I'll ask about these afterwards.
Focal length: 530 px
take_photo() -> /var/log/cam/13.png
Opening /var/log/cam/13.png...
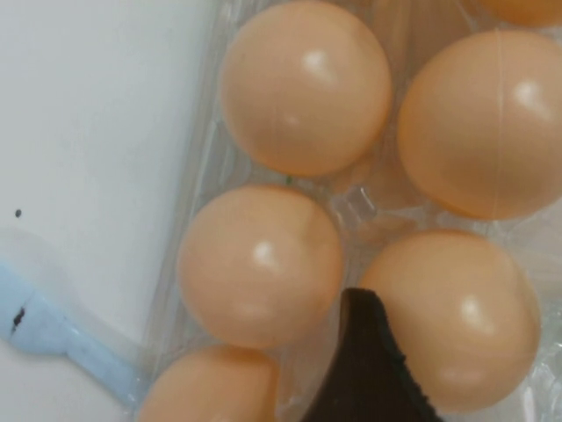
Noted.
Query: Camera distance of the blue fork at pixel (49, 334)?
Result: 8.0 inches
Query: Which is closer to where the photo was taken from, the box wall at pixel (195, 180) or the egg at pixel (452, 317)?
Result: the egg
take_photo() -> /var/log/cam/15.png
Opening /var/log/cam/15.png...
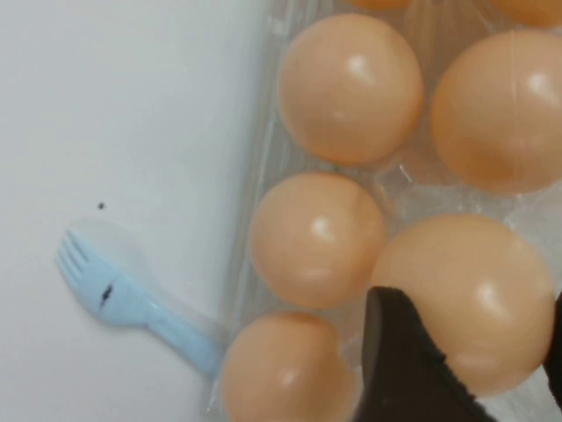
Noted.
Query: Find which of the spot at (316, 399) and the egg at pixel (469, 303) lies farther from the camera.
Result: the spot at (316, 399)
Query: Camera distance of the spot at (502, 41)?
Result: 5.5 inches
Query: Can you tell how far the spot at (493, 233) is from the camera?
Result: 4.9 inches
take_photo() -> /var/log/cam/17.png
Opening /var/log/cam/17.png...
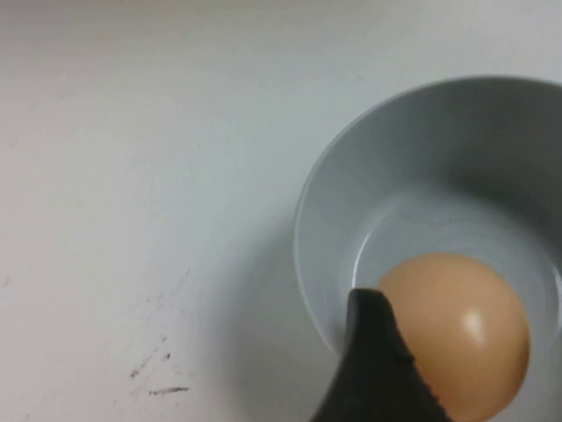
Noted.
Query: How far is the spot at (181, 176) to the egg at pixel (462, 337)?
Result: 6.0 inches
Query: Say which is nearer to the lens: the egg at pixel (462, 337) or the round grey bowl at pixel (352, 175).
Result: the egg
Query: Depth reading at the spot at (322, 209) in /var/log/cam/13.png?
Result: 5.8 inches
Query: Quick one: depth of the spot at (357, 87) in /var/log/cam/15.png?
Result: 5.9 inches
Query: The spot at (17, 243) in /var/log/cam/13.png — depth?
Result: 8.5 inches
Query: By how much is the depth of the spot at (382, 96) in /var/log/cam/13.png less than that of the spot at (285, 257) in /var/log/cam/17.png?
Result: 3.5 inches
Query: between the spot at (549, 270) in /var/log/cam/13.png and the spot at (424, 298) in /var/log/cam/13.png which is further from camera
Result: the spot at (549, 270) in /var/log/cam/13.png
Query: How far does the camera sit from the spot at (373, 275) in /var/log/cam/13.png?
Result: 5.2 inches
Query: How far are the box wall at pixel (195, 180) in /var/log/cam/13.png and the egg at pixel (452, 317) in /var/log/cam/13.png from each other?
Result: 4.2 inches
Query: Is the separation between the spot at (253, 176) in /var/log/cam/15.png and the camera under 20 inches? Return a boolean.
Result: true
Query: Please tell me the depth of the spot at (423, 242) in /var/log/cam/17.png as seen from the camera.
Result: 8.3 inches
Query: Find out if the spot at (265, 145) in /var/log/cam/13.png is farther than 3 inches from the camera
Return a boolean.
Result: true
